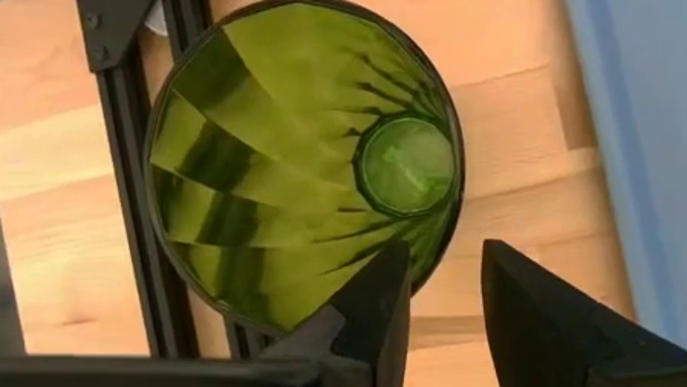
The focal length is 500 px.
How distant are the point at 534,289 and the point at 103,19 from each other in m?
0.32

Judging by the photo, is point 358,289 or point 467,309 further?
point 467,309

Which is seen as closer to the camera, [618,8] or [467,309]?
[618,8]

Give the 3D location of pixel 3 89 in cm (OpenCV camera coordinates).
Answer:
(-23.9, -7.4, 37.3)

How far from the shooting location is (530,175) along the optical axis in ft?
0.84

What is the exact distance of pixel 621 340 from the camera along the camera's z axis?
6.0 cm

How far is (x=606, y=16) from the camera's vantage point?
23.5cm

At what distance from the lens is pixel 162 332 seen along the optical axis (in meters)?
0.32

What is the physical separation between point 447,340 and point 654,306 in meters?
0.11

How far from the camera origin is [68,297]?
1.196 feet

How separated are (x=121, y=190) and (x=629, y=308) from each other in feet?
0.99

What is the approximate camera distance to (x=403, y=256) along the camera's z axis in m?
0.10

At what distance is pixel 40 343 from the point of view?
14.77 inches

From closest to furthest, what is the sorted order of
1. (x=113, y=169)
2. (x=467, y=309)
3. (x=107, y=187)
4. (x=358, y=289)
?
(x=358, y=289), (x=467, y=309), (x=113, y=169), (x=107, y=187)

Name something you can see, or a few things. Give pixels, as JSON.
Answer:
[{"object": "black frame rails", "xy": [155, 251]}, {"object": "green cup", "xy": [303, 159]}]

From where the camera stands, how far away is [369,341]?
0.06m

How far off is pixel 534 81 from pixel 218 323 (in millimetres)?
236

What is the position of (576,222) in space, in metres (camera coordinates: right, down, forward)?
(0.123, 0.016, 0.251)
